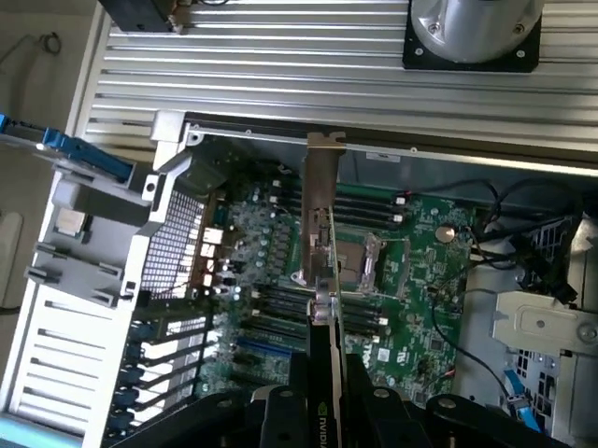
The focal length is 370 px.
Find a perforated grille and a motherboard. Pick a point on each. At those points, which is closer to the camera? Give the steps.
Perforated grille: pixel (173, 245), depth: about 38.2 cm
Motherboard: pixel (266, 296), depth: about 43.7 cm
Compare the depths: 38.2 < 43.7
Closer: perforated grille
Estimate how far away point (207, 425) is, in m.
0.088
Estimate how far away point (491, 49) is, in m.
0.433
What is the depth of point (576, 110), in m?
0.427
